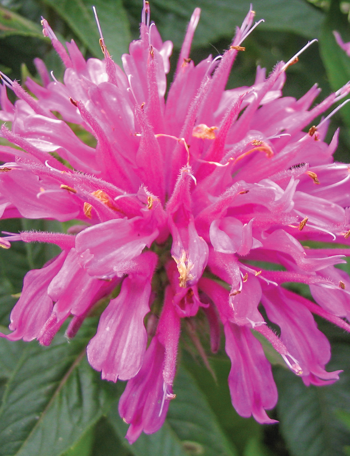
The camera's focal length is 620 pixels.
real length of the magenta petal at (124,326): 0.02 m
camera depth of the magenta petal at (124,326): 0.10 m
